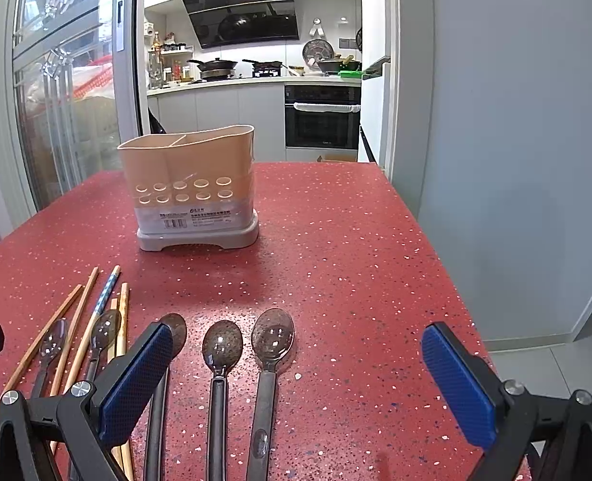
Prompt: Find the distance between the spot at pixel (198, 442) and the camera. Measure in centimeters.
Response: ~14.5 cm

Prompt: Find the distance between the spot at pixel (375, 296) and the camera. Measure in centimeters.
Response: ~26.8 cm

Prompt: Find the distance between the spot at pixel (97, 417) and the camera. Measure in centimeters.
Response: ~5.4 cm

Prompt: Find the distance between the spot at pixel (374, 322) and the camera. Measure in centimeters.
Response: ~23.9 cm

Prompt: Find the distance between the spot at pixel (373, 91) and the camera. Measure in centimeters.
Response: ~83.5 cm

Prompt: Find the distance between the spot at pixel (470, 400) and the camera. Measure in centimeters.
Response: ~6.7 cm

